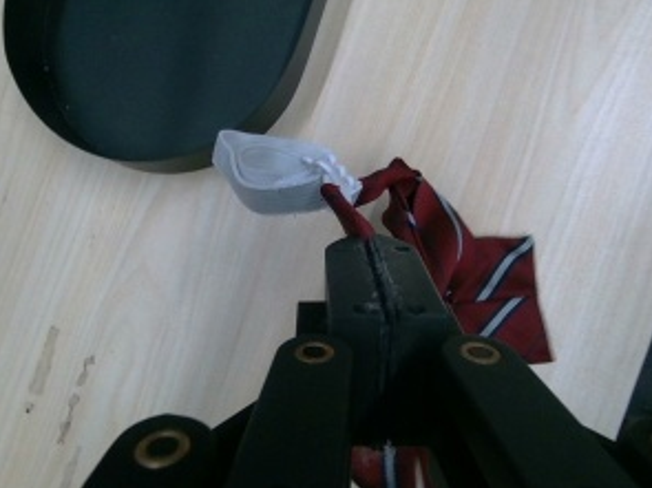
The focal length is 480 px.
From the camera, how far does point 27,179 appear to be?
0.265m

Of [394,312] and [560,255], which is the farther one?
[560,255]

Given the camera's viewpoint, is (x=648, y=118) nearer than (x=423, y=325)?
No

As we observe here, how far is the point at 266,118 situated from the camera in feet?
0.781

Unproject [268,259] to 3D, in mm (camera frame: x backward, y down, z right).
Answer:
(-248, 8, -30)

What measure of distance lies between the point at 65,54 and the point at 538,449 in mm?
297

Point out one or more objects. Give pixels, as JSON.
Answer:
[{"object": "striped bow tie", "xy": [474, 279]}]

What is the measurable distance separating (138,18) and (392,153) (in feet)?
0.515

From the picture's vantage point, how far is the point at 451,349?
0.075 m

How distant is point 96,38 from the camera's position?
26.1cm

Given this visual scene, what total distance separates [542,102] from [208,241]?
18.3 centimetres

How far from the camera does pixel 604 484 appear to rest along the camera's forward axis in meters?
0.049

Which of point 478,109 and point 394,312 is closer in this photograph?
point 394,312

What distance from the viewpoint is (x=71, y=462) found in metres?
0.256

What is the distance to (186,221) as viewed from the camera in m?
0.254

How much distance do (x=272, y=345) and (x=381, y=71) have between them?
15.1cm

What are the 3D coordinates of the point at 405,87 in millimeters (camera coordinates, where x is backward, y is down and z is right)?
(-244, -80, 41)

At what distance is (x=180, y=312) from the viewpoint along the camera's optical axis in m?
0.252
